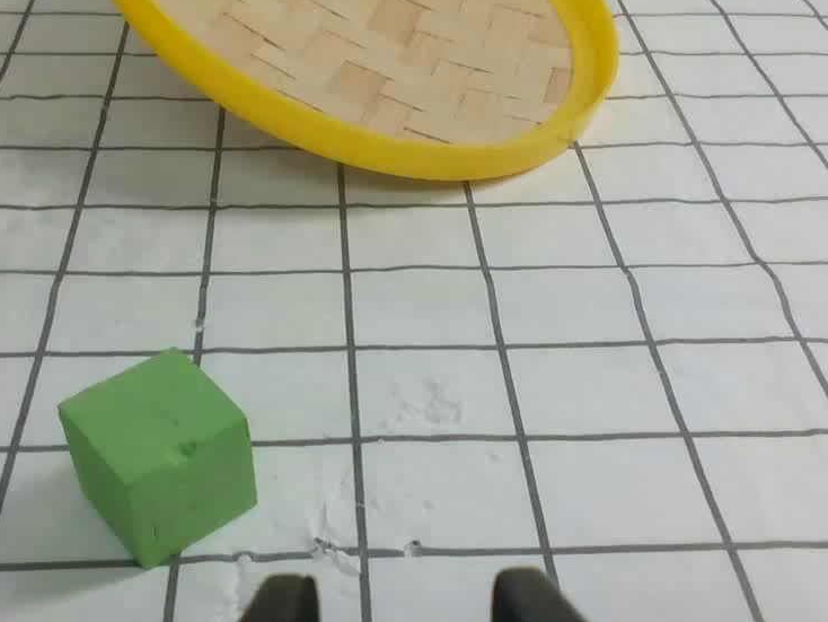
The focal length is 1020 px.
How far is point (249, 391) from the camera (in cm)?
30.4
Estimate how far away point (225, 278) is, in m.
0.343
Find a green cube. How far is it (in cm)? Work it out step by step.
Location: (157, 430)
Edge pixels: (123, 371), (205, 536)
Size in pixels = sqrt((205 - 123)^2 + (536 - 371)^2) = 184 px
Physical size: about 4.7 cm
Distance = focal length * physical size / size in pixels = 1020 * 4.7 / 184 = 26.1 cm
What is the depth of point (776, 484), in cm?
28.2
